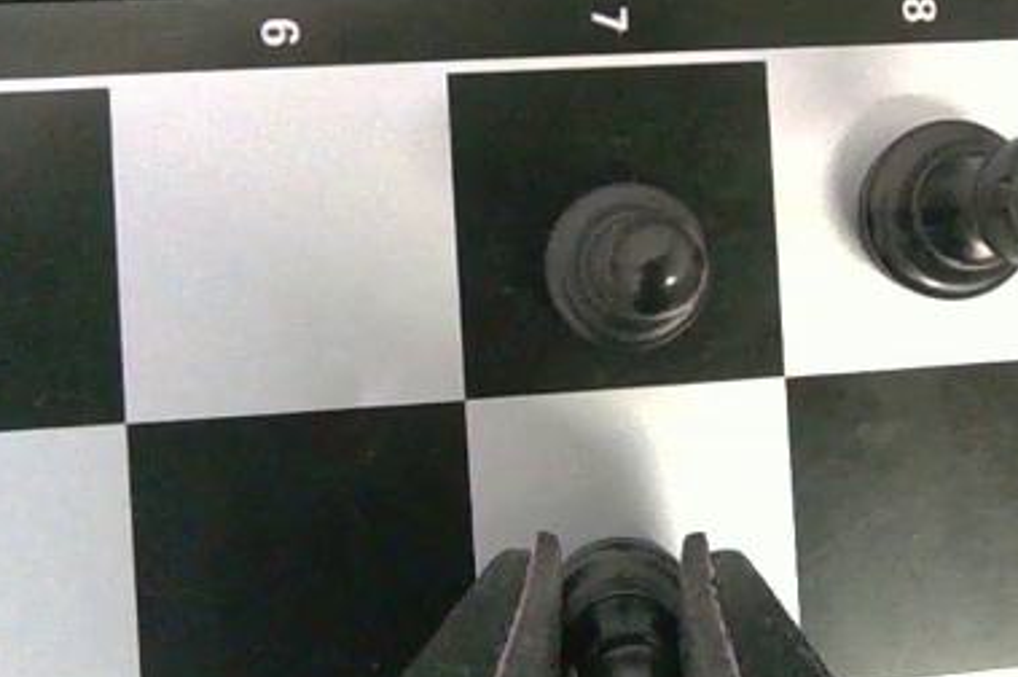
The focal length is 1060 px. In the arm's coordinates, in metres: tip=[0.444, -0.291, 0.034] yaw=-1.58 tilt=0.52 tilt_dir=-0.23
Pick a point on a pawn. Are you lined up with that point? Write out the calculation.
Pawn: at (627, 248)
Going straight down, the gripper lands at: (623, 604)
Offset right in the picture ≈ -0.001 m
Offset up in the picture ≈ 0.031 m
Picture right, in the arm's axes = (cos(yaw), sin(yaw)) = (cos(-1.58), sin(-1.58)) = (-0.009, -1.000)
Picture up, in the arm's axes = (-sin(yaw), cos(yaw)) = (1.000, -0.009)
Move = offset right * picture right + offset up * picture up = -0.001 * (-0.009, -1.000) + 0.031 * (1.000, -0.009) = (0.031, 0.001) m
Goal = tip + move = (0.444, -0.291) + (0.031, 0.001) = (0.475, -0.290) m
Length of the move = sqrt(0.031^2 + 0.001^2) = 0.031 m
Lined up (within 0.02 m)? 0.031 >= 0.02, so no
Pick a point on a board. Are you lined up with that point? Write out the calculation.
Board: at (173, 369)
Going straight down, the gripper lands at: (623, 604)
Offset right in the picture ≈ -0.042 m
Offset up in the picture ≈ 0.021 m
Picture right, in the arm's axes = (cos(yaw), sin(yaw)) = (cos(-1.58), sin(-1.58)) = (-0.009, -1.000)
Picture up, in the arm's axes = (-sin(yaw), cos(yaw)) = (1.000, -0.009)
Move = offset right * picture right + offset up * picture up = -0.042 * (-0.009, -1.000) + 0.021 * (1.000, -0.009) = (0.021, 0.042) m
Goal = tip + move = (0.444, -0.291) + (0.021, 0.042) = (0.465, -0.249) m
Length of the move = sqrt(0.021^2 + 0.042^2) = 0.047 m
Lined up (within 0.02 m)? 0.047 >= 0.02, so no
